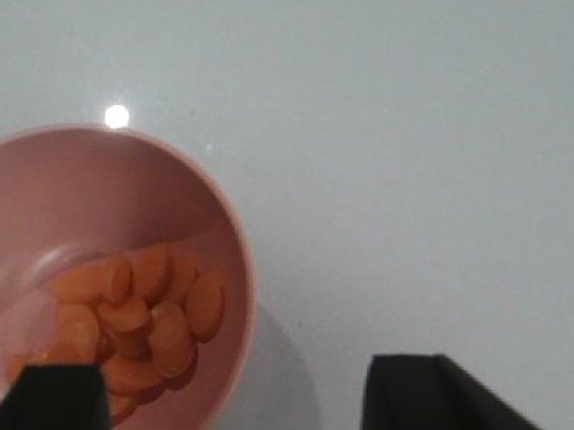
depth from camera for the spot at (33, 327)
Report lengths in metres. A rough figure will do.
0.29 metres

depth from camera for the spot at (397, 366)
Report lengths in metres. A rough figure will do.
0.11 metres

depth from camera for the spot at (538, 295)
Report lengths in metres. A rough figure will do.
0.30 metres

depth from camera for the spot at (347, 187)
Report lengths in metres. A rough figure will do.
0.31 metres

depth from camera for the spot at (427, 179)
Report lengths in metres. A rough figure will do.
0.31 metres

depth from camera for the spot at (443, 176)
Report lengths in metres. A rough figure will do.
0.31 metres

